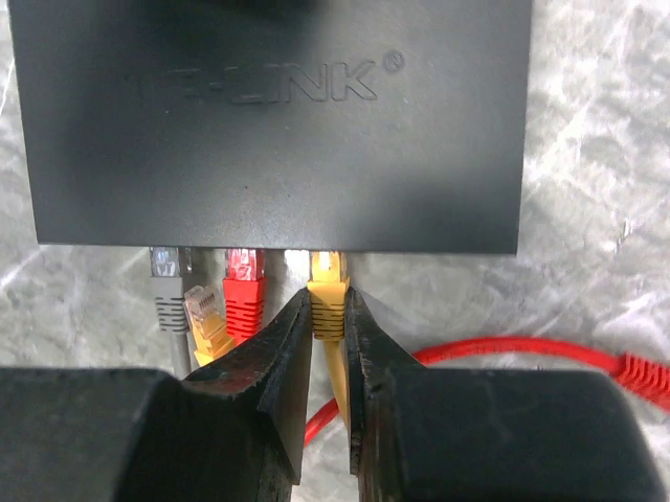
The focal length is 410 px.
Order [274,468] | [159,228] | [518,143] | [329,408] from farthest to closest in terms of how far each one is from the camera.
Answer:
[329,408] → [159,228] → [518,143] → [274,468]

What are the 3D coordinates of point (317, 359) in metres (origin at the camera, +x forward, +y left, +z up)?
(0.158, 0.010, -0.042)

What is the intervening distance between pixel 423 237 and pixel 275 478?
7.2cm

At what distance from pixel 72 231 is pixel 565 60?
17.1 centimetres

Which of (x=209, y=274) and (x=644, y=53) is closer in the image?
(x=644, y=53)

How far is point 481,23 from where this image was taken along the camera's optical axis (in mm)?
105

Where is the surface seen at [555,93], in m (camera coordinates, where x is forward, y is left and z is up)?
(0.130, -0.068, 0.050)

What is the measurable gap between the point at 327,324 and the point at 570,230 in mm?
87

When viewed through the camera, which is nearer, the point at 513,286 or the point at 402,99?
the point at 402,99

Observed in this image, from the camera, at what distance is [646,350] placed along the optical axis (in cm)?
13.7

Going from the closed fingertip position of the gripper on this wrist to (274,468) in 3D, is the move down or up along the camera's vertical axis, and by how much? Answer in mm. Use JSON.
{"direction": "down", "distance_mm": 21}

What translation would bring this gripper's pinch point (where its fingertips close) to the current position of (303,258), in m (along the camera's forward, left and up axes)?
(0.003, 0.009, 0.015)

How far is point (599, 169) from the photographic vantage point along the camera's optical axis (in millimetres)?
131

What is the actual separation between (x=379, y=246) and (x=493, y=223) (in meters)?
0.033

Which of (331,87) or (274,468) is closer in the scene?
(274,468)

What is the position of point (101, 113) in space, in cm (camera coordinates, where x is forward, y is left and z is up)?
(12.7, 7.6, 4.2)

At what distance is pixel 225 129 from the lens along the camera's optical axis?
0.400 feet

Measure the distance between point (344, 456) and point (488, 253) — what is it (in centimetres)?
10.2

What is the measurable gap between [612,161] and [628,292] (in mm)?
44

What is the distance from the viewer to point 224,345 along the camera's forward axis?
0.147 meters

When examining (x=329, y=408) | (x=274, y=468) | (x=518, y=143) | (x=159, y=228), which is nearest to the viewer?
(x=274, y=468)

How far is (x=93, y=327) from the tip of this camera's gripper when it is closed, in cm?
10.5

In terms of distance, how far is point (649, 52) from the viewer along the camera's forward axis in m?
0.124

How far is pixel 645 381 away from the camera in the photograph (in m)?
0.134

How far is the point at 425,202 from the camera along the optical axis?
0.383 feet

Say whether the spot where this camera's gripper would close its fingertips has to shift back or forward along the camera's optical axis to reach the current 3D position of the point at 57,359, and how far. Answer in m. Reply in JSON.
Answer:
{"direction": "forward", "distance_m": 0.030}

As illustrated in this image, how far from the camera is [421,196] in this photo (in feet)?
0.382
